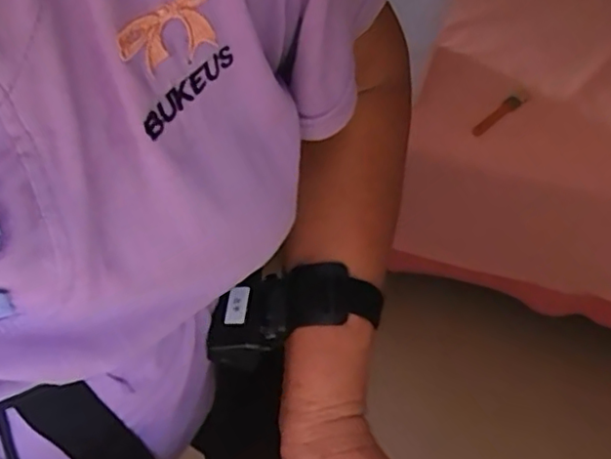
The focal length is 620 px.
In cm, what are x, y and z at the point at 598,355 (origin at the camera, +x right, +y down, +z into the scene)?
(79.3, 34.2, 167.7)

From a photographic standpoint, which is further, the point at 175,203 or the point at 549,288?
the point at 549,288

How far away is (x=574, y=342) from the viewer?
1741 mm

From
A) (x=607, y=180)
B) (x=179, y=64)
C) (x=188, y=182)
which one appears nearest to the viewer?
(x=179, y=64)

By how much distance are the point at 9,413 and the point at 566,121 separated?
46.28 inches

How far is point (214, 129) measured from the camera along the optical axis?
24.7cm

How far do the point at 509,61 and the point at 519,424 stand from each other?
970 millimetres

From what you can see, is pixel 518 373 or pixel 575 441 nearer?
pixel 575 441

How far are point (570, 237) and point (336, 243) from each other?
100.7 cm

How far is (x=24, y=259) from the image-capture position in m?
0.197

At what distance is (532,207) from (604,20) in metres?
0.518

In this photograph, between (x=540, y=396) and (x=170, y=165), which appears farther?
(x=540, y=396)

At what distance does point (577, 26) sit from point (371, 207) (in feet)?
4.236

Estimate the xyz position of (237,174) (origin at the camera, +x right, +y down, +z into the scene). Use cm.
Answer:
(-2.9, -2.4, 26.5)

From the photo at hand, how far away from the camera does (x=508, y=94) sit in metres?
1.116

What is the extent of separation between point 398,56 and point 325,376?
0.199 meters

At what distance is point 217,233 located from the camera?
10.52 inches

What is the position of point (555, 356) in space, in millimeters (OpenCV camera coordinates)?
(704, 358, 1744)

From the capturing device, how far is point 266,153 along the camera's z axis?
0.281m

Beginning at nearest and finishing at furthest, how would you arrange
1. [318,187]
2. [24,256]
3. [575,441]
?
1. [24,256]
2. [318,187]
3. [575,441]

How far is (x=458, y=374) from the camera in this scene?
1814 mm

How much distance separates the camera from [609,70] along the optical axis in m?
1.368

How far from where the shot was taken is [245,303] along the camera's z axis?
1.201 feet
